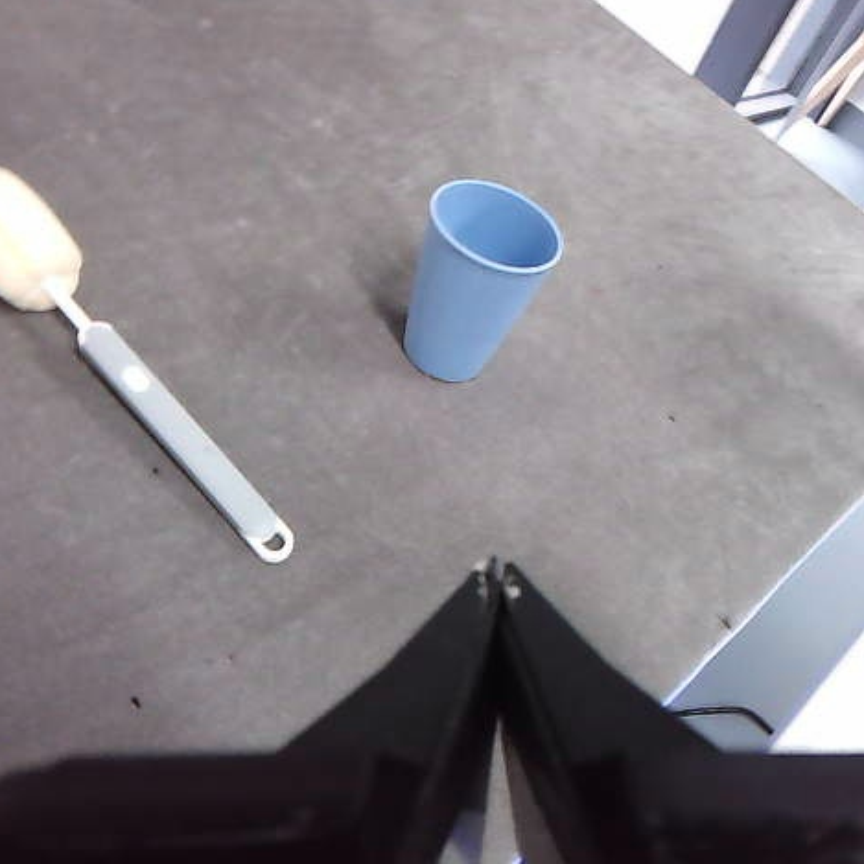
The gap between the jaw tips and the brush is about 373 millimetres.
